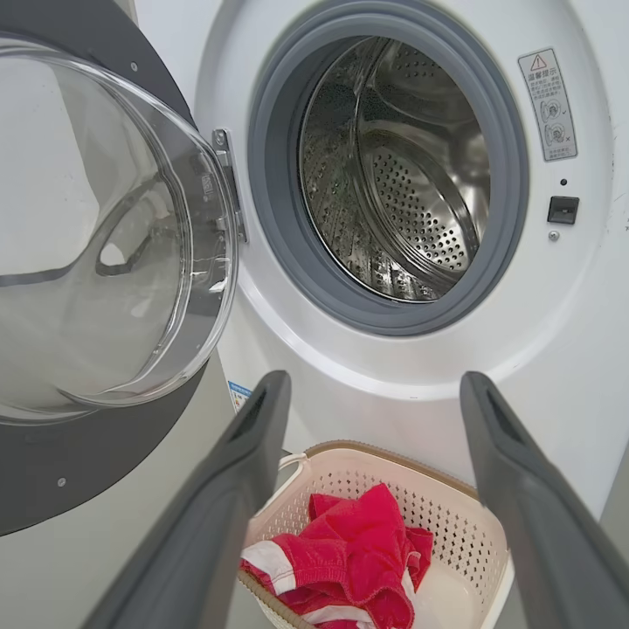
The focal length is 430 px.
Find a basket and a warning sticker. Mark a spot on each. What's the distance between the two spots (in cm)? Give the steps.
Basket: pixel (344, 466), depth ≈ 57.1 cm
Warning sticker: pixel (538, 64), depth ≈ 30.7 cm
Offset across the image ≈ 41.2 cm
Depth offset = 57.1 - 30.7 = 26.4 cm
Straight-line distance = √(offset across the image² + depth offset²) = √(41.2² + 26.4²) = 48.9 cm
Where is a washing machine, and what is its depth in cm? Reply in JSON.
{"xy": [359, 190], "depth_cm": 74.7}
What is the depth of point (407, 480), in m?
0.54
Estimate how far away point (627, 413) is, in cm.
36.6
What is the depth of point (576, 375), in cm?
37.9
